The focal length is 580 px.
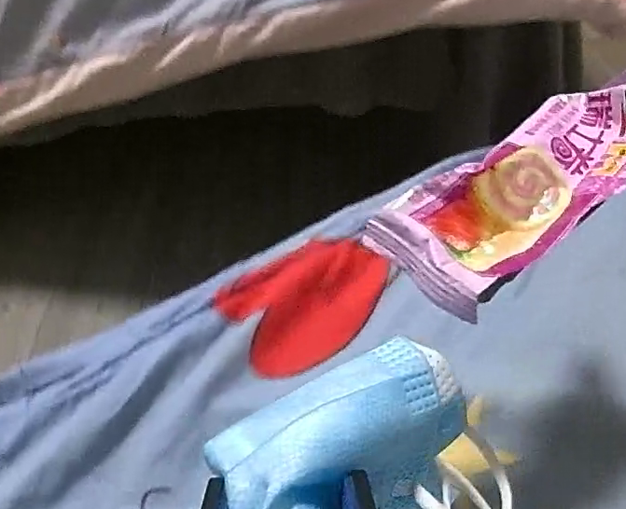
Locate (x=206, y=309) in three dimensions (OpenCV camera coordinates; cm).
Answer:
(-5.1, 2.5, 27.0)

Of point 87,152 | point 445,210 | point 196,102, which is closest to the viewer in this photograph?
point 445,210

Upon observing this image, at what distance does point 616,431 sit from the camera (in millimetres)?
227

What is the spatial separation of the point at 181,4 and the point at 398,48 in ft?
0.613

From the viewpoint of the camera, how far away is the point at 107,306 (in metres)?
0.598

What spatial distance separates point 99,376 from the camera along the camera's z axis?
250 millimetres

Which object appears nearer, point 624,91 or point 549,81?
point 624,91

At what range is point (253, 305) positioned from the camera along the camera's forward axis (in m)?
0.271

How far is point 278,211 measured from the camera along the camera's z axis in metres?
0.670

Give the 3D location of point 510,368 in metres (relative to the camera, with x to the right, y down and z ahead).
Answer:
(0.092, 0.050, 0.252)

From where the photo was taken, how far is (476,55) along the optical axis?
1.544 feet

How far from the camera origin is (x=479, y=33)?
1.494 ft

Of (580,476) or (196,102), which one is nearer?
(580,476)

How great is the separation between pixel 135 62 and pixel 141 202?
0.272 meters

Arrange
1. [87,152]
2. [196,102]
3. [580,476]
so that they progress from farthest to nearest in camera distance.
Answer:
[87,152], [196,102], [580,476]

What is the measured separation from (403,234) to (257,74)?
391 mm

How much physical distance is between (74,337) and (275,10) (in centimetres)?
39.2

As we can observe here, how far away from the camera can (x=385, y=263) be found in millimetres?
293

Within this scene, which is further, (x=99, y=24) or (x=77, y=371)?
(x=99, y=24)

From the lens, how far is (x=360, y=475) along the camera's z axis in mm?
114

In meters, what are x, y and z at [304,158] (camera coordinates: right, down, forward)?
(-0.010, -0.122, 0.725)

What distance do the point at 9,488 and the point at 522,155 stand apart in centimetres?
24.5

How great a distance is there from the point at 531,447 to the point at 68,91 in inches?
18.23
